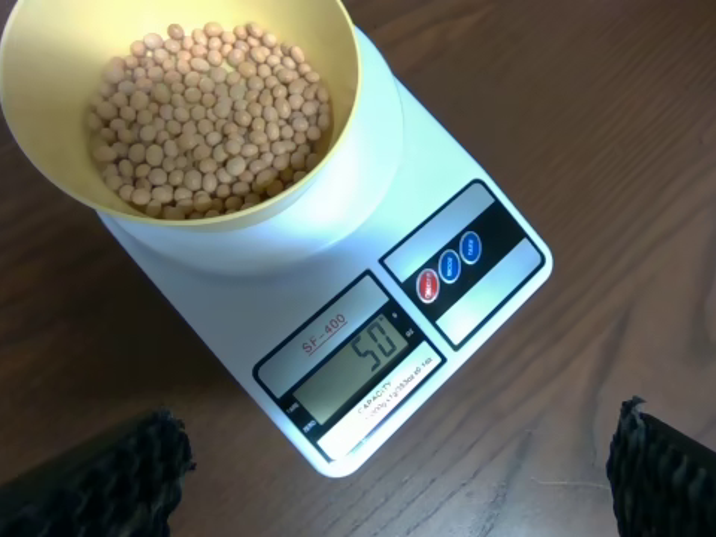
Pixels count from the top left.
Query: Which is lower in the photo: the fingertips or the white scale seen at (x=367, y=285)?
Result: The fingertips.
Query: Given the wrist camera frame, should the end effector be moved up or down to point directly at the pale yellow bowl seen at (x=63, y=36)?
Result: up
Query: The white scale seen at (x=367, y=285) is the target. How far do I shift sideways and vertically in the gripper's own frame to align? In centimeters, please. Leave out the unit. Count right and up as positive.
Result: [-1.6, -3.1]
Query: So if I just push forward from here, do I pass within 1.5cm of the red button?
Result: No.
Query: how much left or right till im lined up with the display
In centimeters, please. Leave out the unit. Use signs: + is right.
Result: -1.3
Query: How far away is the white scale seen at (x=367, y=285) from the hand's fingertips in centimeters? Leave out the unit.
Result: 12.9
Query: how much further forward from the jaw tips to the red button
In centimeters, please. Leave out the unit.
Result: 13.2
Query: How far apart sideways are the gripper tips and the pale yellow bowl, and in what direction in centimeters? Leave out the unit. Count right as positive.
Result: -12.0
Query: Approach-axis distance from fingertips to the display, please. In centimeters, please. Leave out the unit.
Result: 10.8
